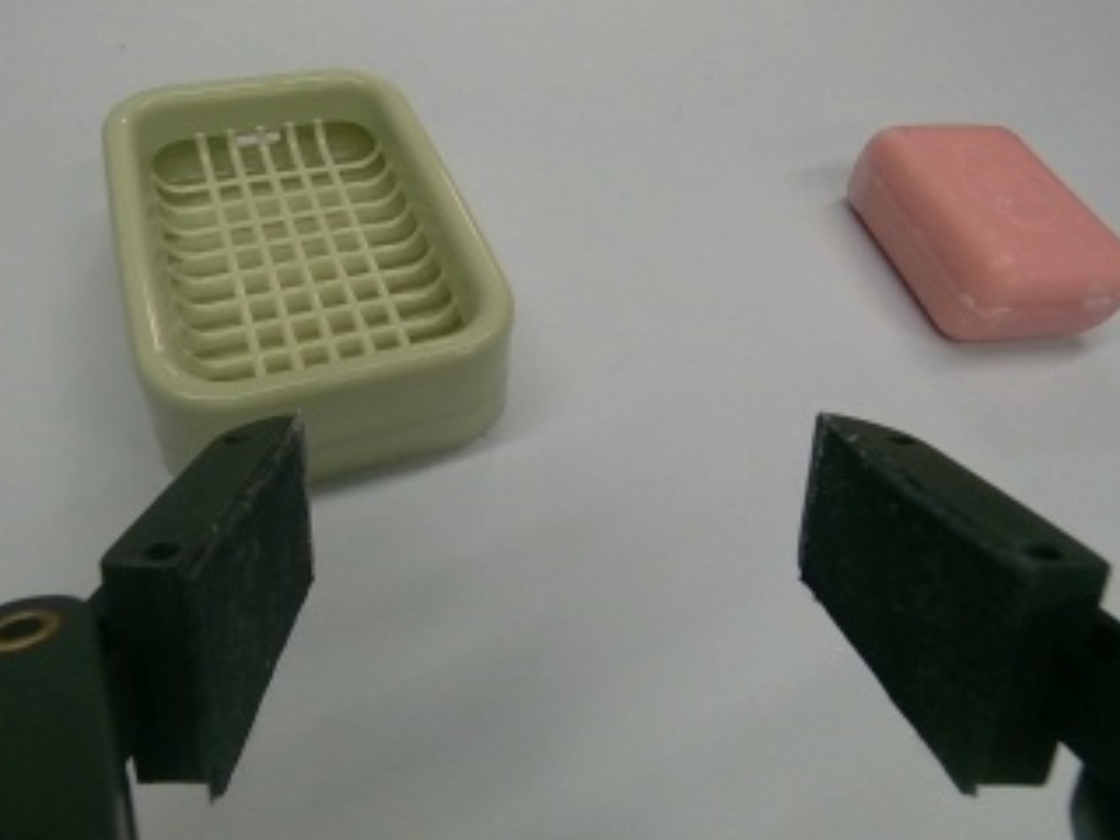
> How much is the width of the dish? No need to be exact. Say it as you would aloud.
Eighty-two millimetres.
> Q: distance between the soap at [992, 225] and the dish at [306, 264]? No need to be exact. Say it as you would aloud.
One hundred ninety-four millimetres.
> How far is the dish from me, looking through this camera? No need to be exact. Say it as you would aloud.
One hundred ninety-eight millimetres.
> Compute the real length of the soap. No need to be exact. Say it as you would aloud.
Eighty-six millimetres.
